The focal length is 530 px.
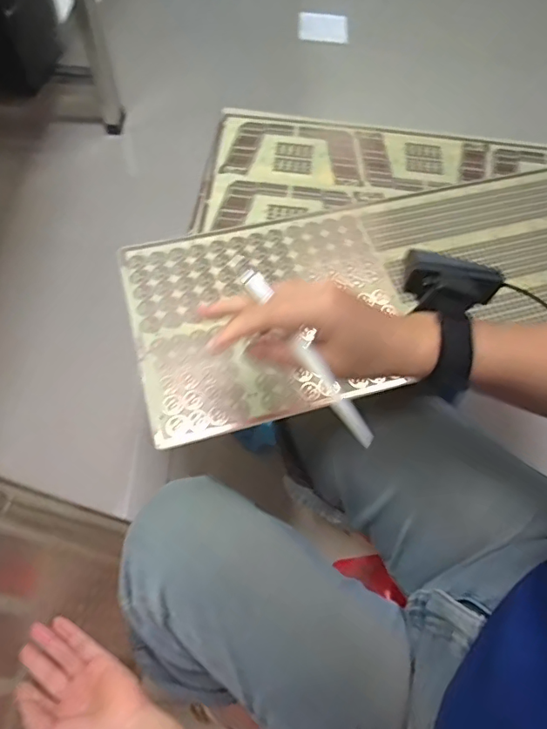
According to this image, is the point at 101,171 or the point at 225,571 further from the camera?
the point at 101,171

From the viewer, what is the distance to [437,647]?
0.435 meters

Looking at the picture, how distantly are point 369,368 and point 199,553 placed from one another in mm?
220

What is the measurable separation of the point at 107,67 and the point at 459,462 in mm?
1125

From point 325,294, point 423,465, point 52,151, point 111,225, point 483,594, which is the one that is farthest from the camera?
point 111,225

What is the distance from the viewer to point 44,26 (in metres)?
1.058

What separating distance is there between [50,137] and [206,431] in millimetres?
1061

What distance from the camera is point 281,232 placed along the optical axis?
0.577 m

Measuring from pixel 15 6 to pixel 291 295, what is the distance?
1021 millimetres

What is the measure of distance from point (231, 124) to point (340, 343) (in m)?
0.433

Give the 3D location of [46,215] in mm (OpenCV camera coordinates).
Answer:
(-571, -378, 1311)

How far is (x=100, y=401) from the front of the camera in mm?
1463

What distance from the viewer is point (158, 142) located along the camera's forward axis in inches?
52.35

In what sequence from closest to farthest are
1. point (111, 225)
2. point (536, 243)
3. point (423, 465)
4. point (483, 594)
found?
point (483, 594) → point (423, 465) → point (536, 243) → point (111, 225)

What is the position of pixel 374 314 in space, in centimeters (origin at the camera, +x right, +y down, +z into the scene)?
(7.2, -3.6, 37.0)

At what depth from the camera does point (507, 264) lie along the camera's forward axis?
57.1 centimetres

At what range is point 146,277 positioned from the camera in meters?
0.541

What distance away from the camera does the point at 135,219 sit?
4.562 feet

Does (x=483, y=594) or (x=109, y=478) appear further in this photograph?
(x=109, y=478)

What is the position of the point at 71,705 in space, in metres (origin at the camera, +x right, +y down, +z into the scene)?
(-0.169, 0.284, 0.465)

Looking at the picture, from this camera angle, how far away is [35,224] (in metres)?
1.307

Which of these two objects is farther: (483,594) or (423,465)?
(423,465)

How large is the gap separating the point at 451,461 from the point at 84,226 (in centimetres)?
116.9
